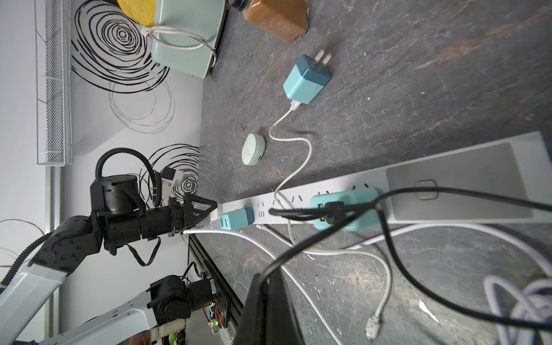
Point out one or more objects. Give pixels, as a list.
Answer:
- black cable (293, 212)

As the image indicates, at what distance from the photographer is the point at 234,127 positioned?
491 mm

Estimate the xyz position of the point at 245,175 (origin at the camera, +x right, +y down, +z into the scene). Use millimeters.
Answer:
(-62, 9, 405)

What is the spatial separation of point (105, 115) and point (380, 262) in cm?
84.8

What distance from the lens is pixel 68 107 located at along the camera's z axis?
0.566m

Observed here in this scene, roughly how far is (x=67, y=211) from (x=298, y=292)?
29.59 inches

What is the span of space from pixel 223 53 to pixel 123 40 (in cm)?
35.7

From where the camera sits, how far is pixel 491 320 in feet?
0.420

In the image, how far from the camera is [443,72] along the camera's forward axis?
0.525ft

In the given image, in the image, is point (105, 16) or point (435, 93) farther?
point (105, 16)

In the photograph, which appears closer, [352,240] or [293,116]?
[352,240]

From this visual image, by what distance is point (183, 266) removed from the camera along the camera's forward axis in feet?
2.497

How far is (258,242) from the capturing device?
0.325 metres

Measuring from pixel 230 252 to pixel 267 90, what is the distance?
1.093 ft

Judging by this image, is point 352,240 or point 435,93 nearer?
point 435,93

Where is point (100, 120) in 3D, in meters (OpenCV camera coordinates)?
(-0.577, -0.155, 0.636)

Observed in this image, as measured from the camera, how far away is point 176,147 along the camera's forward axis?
2.502 feet

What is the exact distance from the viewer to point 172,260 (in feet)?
2.425
